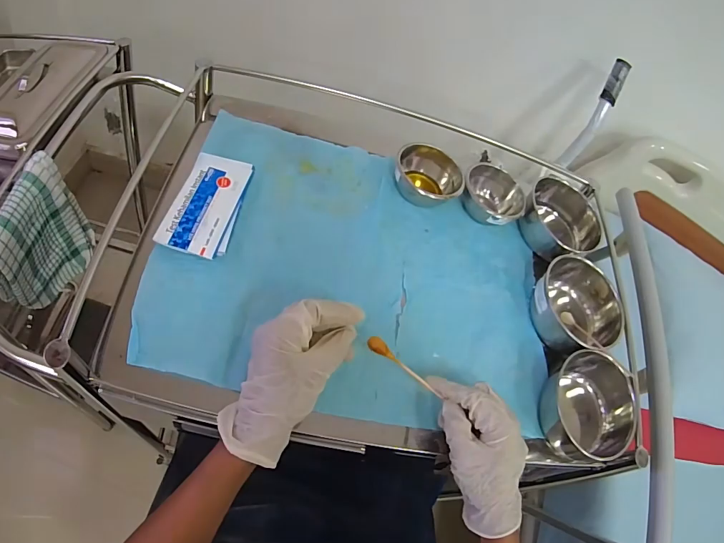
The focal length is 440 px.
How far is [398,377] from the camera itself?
40.4 cm

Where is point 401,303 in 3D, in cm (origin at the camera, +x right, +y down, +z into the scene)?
(4.1, 3.3, 44.7)

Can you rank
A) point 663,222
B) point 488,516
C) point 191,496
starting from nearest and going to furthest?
point 191,496 < point 488,516 < point 663,222

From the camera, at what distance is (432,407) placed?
399 mm

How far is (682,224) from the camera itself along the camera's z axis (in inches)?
31.88

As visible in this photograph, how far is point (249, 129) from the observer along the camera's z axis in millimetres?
510

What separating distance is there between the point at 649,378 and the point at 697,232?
1.852 feet

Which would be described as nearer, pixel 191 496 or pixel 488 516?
pixel 191 496

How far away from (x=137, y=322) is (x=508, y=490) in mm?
363

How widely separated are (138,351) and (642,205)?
98.2cm

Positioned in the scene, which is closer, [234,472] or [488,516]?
[234,472]

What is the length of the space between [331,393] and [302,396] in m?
0.07

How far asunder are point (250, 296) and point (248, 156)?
183 millimetres

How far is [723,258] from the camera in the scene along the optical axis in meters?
0.79

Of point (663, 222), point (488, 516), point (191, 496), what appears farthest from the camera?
point (663, 222)

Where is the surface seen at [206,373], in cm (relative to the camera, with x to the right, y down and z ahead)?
(-13.4, 8.8, 35.5)

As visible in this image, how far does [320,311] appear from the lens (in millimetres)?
352

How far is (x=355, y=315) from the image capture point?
372mm

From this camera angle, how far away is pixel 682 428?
2.040 feet

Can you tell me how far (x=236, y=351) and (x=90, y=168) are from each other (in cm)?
139.4

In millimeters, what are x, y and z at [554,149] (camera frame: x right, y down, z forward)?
(447, -287, 923)

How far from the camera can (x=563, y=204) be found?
0.55m
